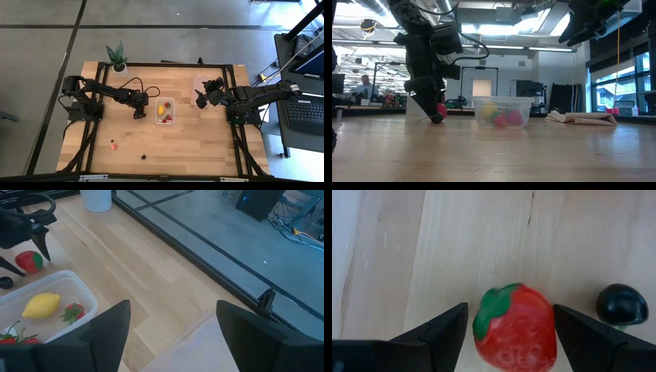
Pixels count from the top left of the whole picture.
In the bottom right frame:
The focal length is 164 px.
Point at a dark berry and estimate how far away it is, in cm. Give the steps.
Position in the image: (622, 303)
Edge pixels: (622, 284), (622, 325)
Span in the image = 325 - 284 = 41 px
Real span ≈ 2.3 cm
Depth = focal length · real span / span in the image = 164 · 2.3 / 41 = 9.2 cm
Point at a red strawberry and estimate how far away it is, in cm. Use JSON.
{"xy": [515, 326], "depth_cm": 8.2}
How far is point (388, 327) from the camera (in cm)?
11.4
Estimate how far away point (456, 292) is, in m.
0.109
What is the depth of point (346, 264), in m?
0.115
